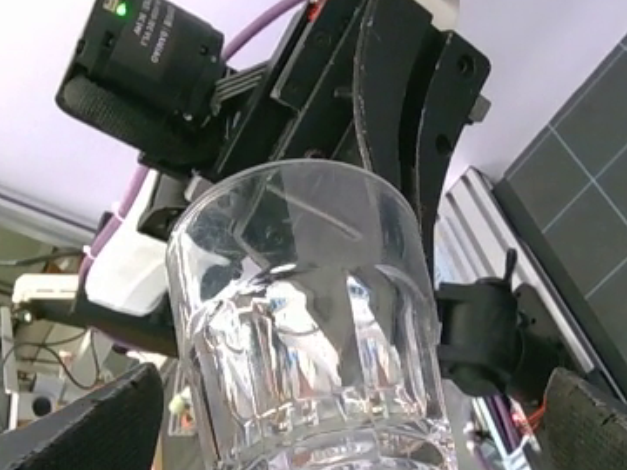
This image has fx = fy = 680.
**Say the depth of the spot at pixel (392,387). A rough figure will do. Tell me briefly.**
12 centimetres from the camera.

**Tell me how far into the scene the spot at pixel (234,415) sits, measured from the camera. A rough figure will do. Tell me briefly.**
13 centimetres or so.

**Measure how far the spot at pixel (392,338) and the spot at pixel (16,462) are from each other. A rough figure will do. Tell me briefly.**
About 7 centimetres apart.

**Depth to the spot at pixel (540,422), please. A rough figure will do. Answer in a sentence.**
I'd say 59 centimetres.

